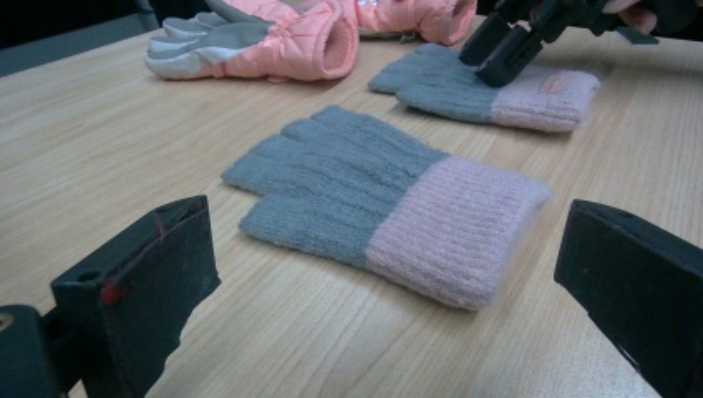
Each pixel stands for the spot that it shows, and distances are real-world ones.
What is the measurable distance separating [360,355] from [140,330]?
0.081m

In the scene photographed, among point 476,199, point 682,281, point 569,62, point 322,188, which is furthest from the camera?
point 569,62

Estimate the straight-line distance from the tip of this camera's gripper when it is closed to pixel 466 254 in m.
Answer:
0.043

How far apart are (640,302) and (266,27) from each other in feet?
1.017

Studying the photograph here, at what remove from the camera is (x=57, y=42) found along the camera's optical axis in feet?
4.068

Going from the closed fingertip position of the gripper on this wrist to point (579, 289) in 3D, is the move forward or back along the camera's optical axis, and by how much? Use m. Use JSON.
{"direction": "back", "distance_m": 0.028}

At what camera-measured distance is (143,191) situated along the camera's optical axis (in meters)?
0.207

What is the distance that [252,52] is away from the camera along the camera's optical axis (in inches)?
11.55

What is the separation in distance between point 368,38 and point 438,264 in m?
0.314

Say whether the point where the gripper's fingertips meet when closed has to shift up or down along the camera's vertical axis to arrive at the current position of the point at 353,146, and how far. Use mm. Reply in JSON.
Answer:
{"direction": "up", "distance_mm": 37}

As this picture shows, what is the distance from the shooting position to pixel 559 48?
334 mm

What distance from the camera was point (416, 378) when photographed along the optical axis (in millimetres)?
119

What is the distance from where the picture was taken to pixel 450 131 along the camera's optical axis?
9.21 inches

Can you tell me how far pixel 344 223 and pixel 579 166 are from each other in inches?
5.46

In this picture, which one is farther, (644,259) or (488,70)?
(488,70)

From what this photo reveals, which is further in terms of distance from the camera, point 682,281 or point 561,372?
point 561,372

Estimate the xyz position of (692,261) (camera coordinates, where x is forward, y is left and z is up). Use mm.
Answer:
(62, -59, -11)

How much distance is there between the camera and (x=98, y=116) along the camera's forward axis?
285mm

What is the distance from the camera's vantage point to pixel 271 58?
28.9cm

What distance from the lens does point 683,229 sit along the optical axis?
16.0cm

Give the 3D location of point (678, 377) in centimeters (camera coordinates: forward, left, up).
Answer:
(6.3, -5.8, -3.1)

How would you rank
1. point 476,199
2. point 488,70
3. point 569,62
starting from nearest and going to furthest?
point 476,199 < point 488,70 < point 569,62

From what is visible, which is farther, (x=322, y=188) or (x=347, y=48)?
(x=347, y=48)

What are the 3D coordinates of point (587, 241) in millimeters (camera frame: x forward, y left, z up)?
(81, -54, -10)

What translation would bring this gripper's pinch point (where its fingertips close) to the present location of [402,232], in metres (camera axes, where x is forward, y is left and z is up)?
(0.036, -0.011, -0.008)

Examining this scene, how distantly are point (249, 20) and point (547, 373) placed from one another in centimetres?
33.2

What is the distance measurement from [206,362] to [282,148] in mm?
124
